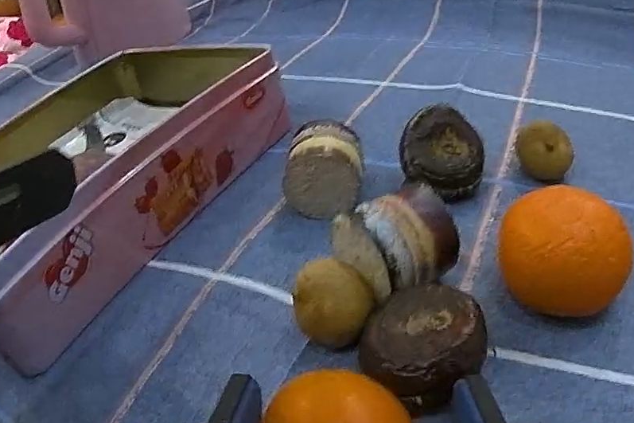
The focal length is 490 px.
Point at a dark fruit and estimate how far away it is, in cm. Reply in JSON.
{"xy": [442, 151], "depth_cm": 19.9}
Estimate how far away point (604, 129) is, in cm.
24.0
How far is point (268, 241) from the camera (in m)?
0.196
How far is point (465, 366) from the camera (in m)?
0.127
